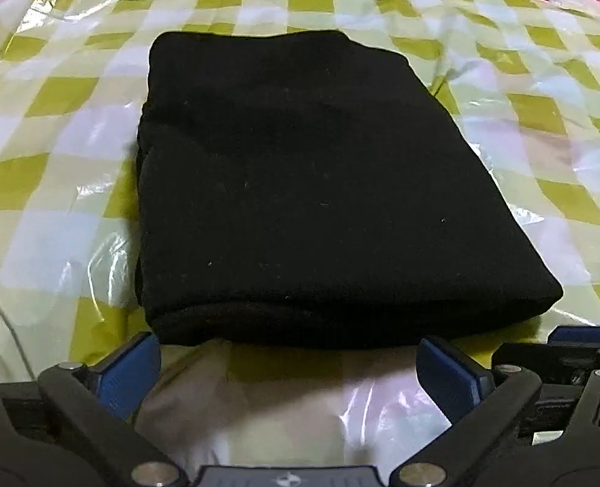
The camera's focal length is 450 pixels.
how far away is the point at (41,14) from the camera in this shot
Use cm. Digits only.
41.6

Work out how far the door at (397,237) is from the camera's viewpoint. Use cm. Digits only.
Not in this picture.

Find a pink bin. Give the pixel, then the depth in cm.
Not in frame.

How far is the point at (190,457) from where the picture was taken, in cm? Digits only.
18.4

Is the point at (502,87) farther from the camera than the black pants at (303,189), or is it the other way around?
point at (502,87)

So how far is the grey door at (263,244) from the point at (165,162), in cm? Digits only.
Not in this picture.

